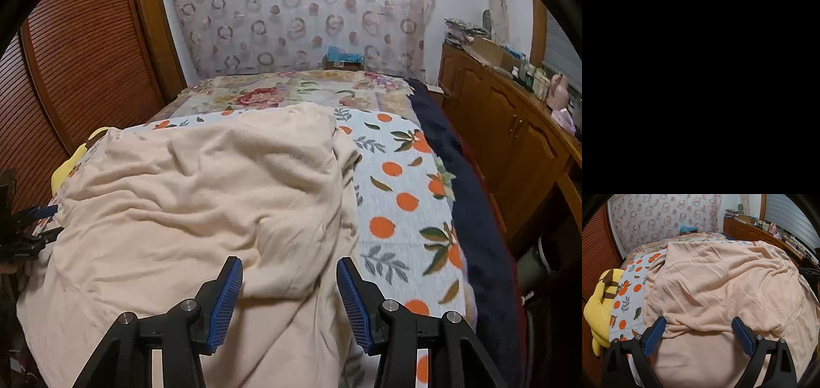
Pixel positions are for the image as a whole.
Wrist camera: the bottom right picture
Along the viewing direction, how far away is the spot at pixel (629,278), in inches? 6.9
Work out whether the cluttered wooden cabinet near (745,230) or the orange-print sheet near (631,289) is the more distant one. cluttered wooden cabinet
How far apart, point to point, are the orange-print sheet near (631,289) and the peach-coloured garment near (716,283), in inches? 6.6
